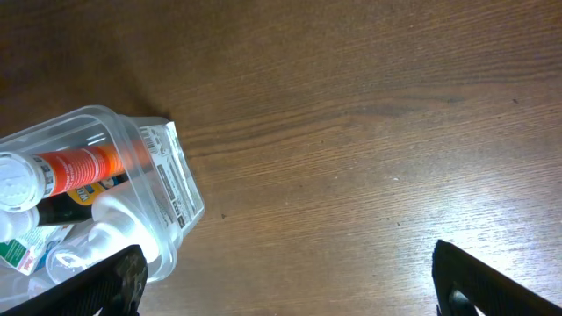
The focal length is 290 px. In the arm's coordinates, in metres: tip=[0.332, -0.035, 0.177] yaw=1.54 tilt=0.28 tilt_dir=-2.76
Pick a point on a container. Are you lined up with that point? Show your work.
Container: pixel (90, 126)
Going straight down, the gripper lands at: (301, 160)
Gap right in the picture ~ -0.152 m
Gap up in the picture ~ 0.036 m
Picture right, in the arm's axes = (cos(yaw), sin(yaw)) = (cos(1.54), sin(1.54)) = (0.031, 1.000)
Picture up, in the arm's axes = (-sin(yaw), cos(yaw)) = (-1.000, 0.031)
Move = gap right * picture right + gap up * picture up = -0.152 * (0.031, 1.000) + 0.036 * (-1.000, 0.031) = (-0.041, -0.151) m
Target = tip + move = (0.332, -0.035) + (-0.041, -0.151) = (0.291, -0.186) m
Length of the move = sqrt((-0.041)**2 + (-0.151)**2) = 0.156 m
Lined up (within 0.02 m)? 0.156 >= 0.02, so no
